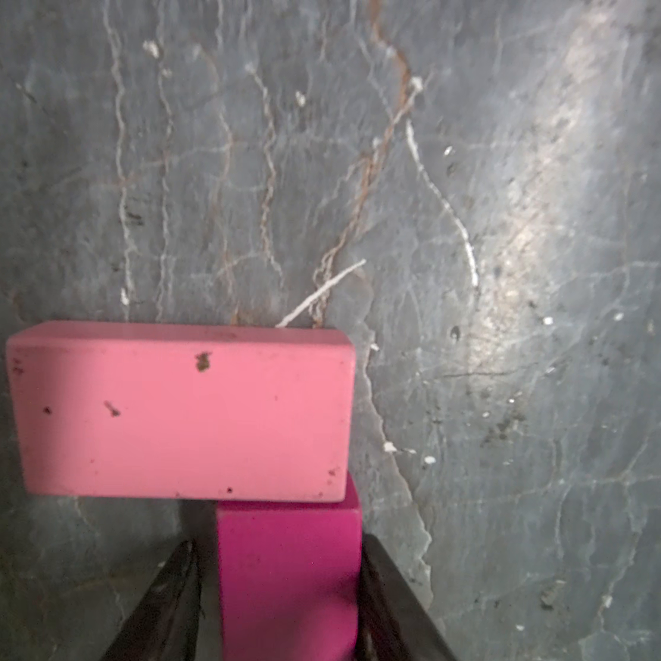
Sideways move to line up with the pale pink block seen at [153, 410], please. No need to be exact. 2 centimetres left
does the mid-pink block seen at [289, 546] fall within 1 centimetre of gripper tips no
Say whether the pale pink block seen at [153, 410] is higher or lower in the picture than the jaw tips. higher
